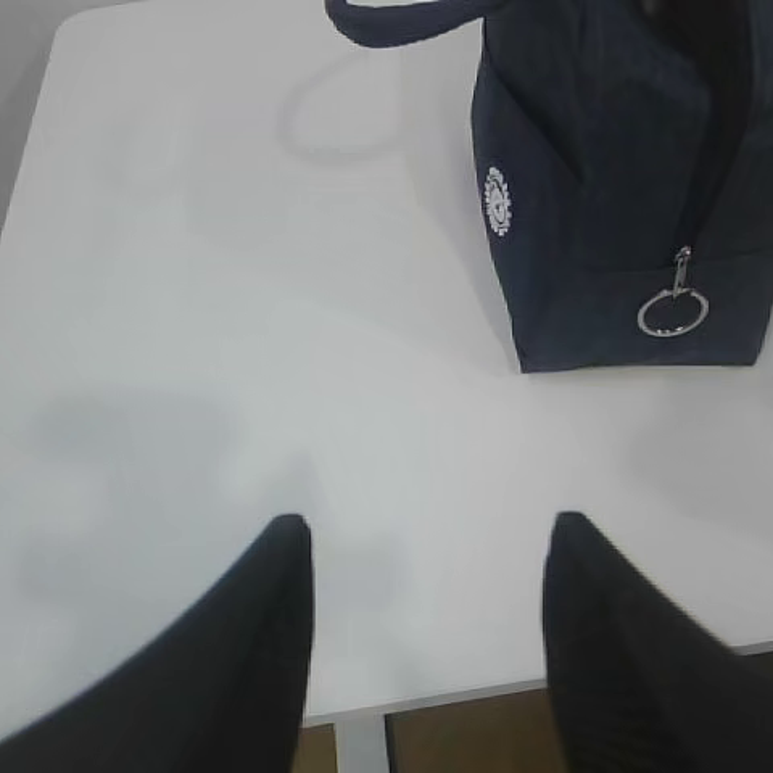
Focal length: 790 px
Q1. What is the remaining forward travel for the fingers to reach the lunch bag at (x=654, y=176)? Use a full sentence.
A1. The approach-axis offset between the TCP and the lunch bag at (x=654, y=176) is 21 cm.

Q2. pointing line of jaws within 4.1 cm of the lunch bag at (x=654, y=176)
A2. no

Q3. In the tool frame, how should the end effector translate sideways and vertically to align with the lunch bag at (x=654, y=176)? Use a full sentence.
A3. The alignment correction needed for the lunch bag at (x=654, y=176) in the gripper frame is 9 cm to the right and 3 cm up.

